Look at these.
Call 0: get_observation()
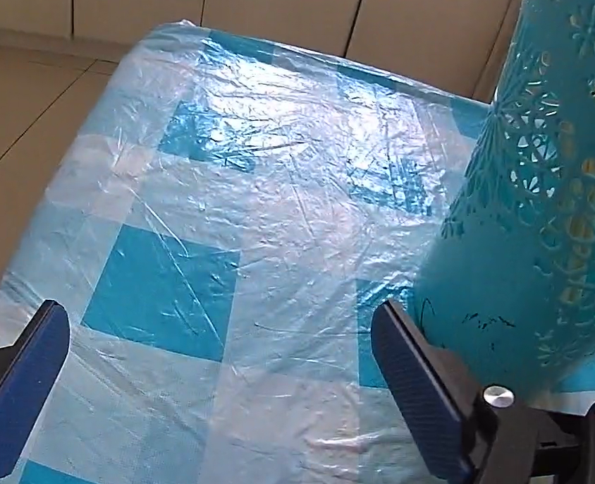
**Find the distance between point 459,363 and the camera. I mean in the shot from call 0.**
The z-distance from the camera to point 459,363 is 9.4 centimeters.

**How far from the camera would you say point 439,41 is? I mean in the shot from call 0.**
From where the picture was taken, point 439,41 is about 94.6 centimeters away.

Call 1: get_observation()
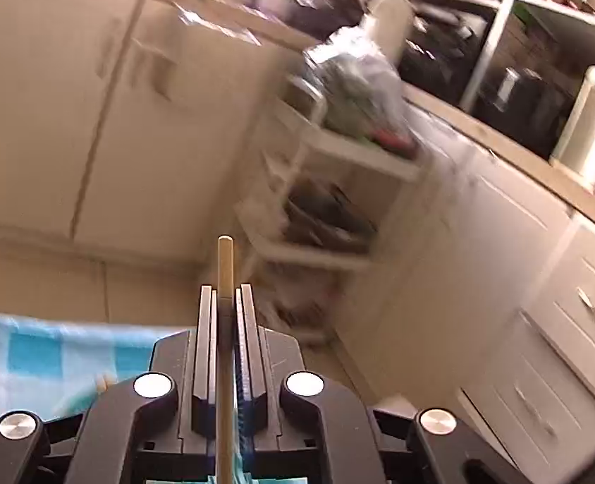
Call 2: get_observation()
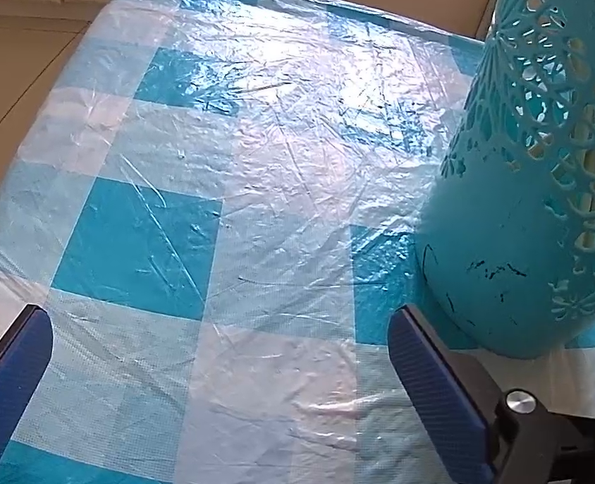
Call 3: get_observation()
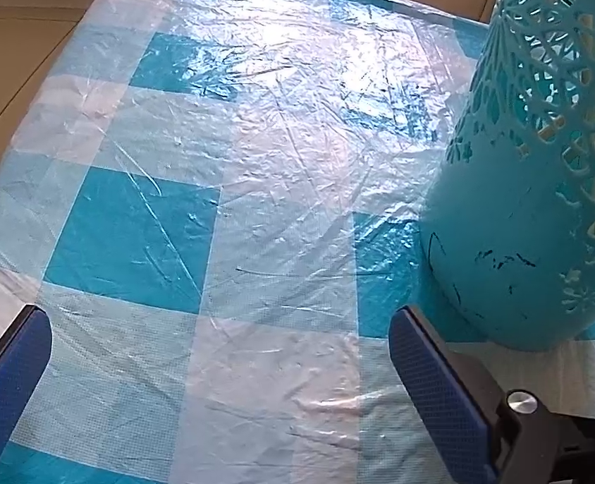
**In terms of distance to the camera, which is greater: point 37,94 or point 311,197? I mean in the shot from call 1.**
For point 37,94 versus point 311,197, the deeper object is point 311,197.

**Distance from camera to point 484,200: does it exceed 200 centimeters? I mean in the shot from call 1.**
no

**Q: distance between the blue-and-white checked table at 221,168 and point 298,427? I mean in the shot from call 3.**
A string stretched from the blue-and-white checked table at 221,168 to point 298,427 would measure 10.7 centimeters.

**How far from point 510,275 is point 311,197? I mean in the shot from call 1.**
Point 510,275 lies at a distance from point 311,197 of about 53.3 centimeters.

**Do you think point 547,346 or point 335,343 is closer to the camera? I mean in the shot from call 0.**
When point 547,346 and point 335,343 are compared by distance to the camera, the closer is point 547,346.

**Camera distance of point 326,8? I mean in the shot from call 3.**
In camera coordinates, point 326,8 has a depth of 28.1 centimeters.

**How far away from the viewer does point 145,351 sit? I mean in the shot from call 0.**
From where the picture was taken, point 145,351 is about 14.9 centimeters away.

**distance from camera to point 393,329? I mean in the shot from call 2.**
The image puts point 393,329 at a depth of 11.5 centimeters.

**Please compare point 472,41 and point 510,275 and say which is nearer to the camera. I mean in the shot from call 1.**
Depth-wise, of point 472,41 and point 510,275, the nearer is point 510,275.

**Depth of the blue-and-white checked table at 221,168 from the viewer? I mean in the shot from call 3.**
The distance from the camera to the blue-and-white checked table at 221,168 is 17.7 centimeters.

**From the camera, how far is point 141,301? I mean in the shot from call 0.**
From where the picture was taken, point 141,301 is about 16.2 centimeters away.

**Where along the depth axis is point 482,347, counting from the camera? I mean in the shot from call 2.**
Looking through the camera, point 482,347 is about 16.6 centimeters away.

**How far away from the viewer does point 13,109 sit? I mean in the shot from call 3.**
Point 13,109 lies at roughly 71.4 centimeters from the camera.

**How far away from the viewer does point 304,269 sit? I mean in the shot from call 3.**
From where the picture was taken, point 304,269 is about 15.9 centimeters away.

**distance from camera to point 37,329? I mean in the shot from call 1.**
In camera coordinates, point 37,329 has a depth of 37.7 centimeters.

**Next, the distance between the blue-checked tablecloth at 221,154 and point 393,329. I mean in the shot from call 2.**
The distance separating the blue-checked tablecloth at 221,154 and point 393,329 is roughly 11.8 centimeters.

